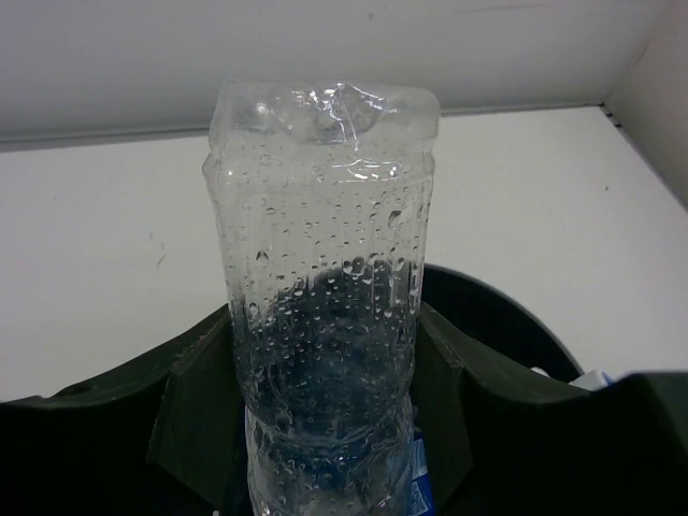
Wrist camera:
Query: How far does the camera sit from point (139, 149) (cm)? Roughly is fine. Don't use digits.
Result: sixty centimetres
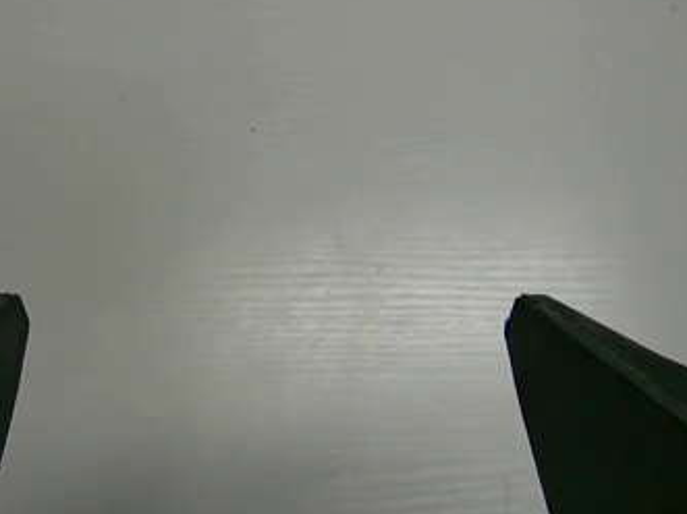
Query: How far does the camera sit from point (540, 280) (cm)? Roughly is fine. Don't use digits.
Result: thirty-seven centimetres
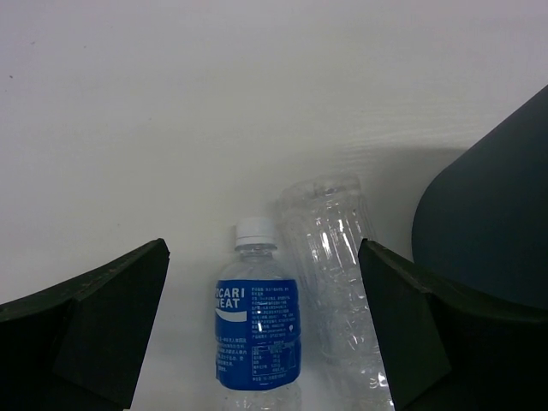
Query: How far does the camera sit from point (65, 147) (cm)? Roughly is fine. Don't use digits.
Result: thirty-one centimetres
